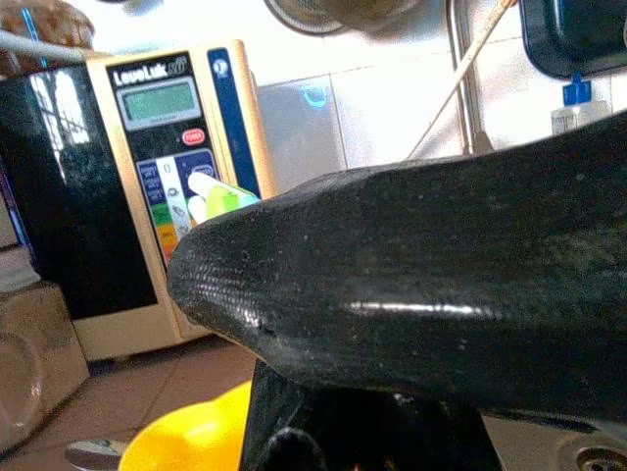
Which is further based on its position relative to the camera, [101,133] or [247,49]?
[247,49]

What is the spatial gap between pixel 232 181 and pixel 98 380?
22.6cm

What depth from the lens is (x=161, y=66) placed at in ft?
1.127

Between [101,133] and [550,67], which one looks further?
[550,67]

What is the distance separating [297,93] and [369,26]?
0.119 meters

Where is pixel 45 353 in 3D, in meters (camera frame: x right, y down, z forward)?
(-0.216, 0.095, 0.316)

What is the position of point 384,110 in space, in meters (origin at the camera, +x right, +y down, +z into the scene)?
(0.090, -0.164, 0.527)

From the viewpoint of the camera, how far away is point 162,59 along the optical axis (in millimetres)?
343

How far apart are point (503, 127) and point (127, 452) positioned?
0.551m

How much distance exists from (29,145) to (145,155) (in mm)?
99

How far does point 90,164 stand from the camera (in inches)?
13.71

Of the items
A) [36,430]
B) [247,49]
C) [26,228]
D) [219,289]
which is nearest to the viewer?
[219,289]

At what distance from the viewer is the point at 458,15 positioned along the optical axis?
1.651 ft

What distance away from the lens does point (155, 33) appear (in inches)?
19.68

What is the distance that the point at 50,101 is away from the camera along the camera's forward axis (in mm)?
341

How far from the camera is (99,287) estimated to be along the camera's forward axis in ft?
1.190

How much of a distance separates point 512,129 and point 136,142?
0.470m

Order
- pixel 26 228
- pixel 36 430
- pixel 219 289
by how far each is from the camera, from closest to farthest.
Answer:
1. pixel 219 289
2. pixel 36 430
3. pixel 26 228

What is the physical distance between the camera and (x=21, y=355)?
29.4 centimetres

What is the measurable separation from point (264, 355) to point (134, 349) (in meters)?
0.365

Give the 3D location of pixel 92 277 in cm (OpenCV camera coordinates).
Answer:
(-20.4, 3.9, 36.1)

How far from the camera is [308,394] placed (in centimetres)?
6.4

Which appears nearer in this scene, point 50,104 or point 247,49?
point 50,104
